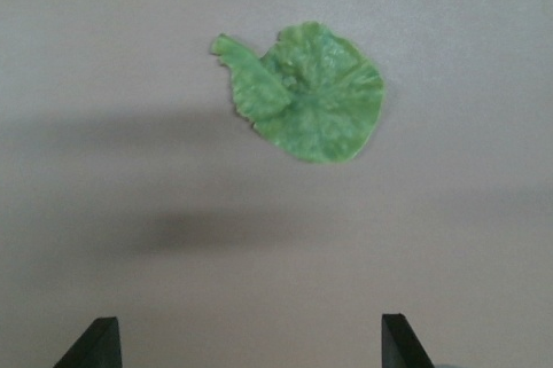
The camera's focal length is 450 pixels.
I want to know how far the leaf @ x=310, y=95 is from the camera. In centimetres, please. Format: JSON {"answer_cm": 36.0}
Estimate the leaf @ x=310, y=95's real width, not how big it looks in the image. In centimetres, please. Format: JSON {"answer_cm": 9.8}
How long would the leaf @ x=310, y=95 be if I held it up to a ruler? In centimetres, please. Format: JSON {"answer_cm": 14.3}
